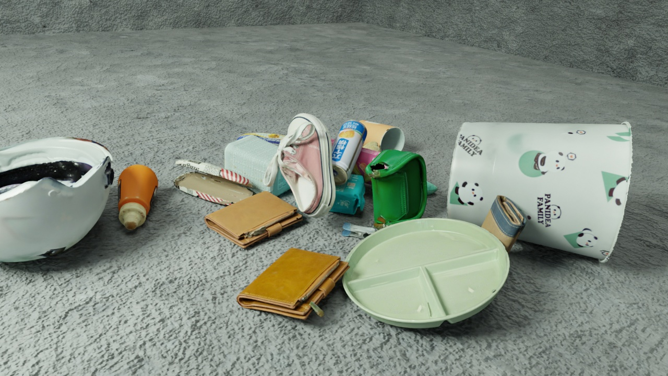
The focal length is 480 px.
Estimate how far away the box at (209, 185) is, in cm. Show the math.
Edges: (175, 161), (251, 186)
Physical span ≈ 14.9 cm
Apparent span = √((251 − 175)² + (186 − 161)²) = 80 px
Distance from the camera = focal length × physical span ÷ apparent span = 480 × 14.9 ÷ 80 = 89.4 cm
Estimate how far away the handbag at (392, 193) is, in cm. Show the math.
Edges: (390, 149), (390, 225)
Physical span ≈ 13.2 cm
Apparent span = 225 − 149 = 76 px
Distance from the camera = focal length × physical span ÷ apparent span = 480 × 13.2 ÷ 76 = 83.4 cm
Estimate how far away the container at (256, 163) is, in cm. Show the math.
Edges: (225, 146), (289, 189)
Physical span ≈ 14.9 cm
Apparent span = √((289 − 225)² + (189 − 146)²) = 77 px
Distance from the camera = focal length × physical span ÷ apparent span = 480 × 14.9 ÷ 77 = 92.9 cm
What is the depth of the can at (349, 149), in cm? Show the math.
Edges: (358, 121), (335, 184)
Physical span ≈ 12.6 cm
Apparent span = √((358 − 335)² + (184 − 121)²) = 67 px
Distance from the camera = focal length × physical span ÷ apparent span = 480 × 12.6 ÷ 67 = 90.3 cm
